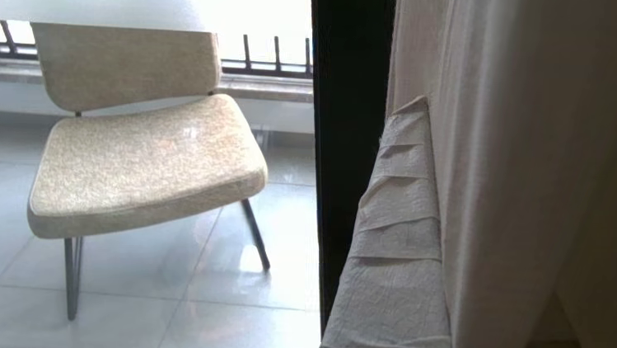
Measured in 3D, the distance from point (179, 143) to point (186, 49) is 0.33 m.
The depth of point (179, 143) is 1.62 m.
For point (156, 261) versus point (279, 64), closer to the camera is point (156, 261).
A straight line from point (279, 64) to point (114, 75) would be 0.62 m long.
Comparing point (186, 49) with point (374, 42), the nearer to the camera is point (374, 42).
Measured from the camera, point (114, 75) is 1.74 m away.
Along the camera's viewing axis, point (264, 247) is 1.75 m out.
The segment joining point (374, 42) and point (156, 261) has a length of 1.56 m.
